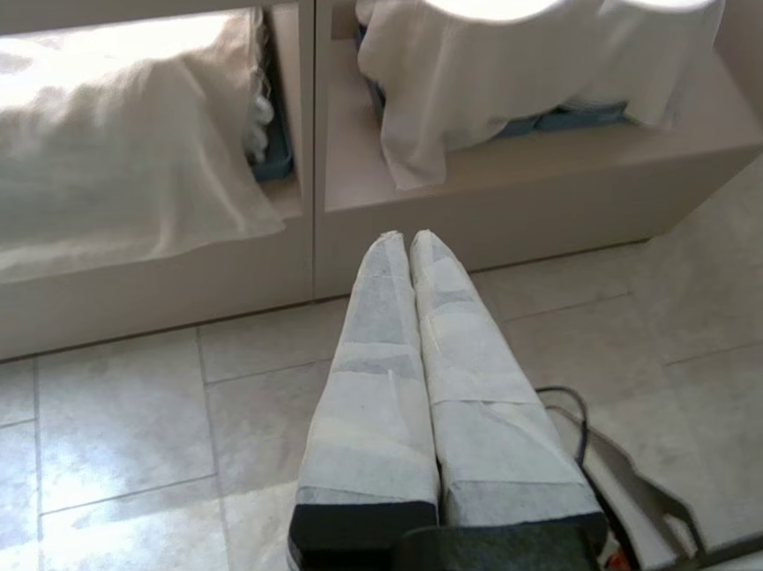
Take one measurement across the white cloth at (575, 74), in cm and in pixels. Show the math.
True span ≈ 47.4 cm
Edge pixels: (386, 93), (695, 63)
Span in the image = √((695 − 386)² + (93 − 63)²) = 310 px
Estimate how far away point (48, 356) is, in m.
1.18
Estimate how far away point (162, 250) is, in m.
0.86
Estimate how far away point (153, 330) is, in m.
1.17
